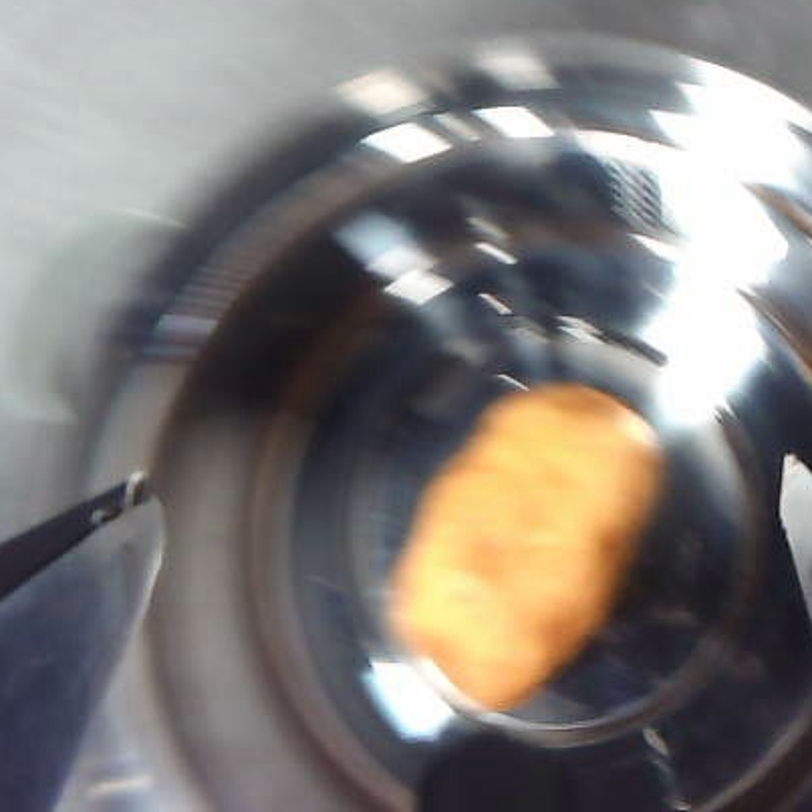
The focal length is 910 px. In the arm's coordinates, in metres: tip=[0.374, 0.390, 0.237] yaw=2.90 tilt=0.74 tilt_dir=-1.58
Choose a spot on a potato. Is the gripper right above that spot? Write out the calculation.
Potato: at (526, 540)
Going straight down, the gripper lands at: (561, 566)
Offset right in the image: about -0.009 m
Offset up in the image: about 0.007 m
Image right, in the arm's axes = (cos(yaw), sin(yaw)) = (cos(2.90), sin(2.90)) = (-0.971, 0.239)
Image up, in the arm's axes = (-sin(yaw), cos(yaw)) = (-0.239, -0.971)
Move = offset right * image right + offset up * image up = -0.009 * (-0.971, 0.239) + 0.007 * (-0.239, -0.971) = (0.007, -0.009) m
Target = tip + move = (0.374, 0.390) + (0.007, -0.009) = (0.381, 0.381) m
Length of the move = sqrt(0.007^2 + (-0.009)^2) = 0.011 m
Lined up (within 0.02 m)? 0.011 < 0.02, so yes
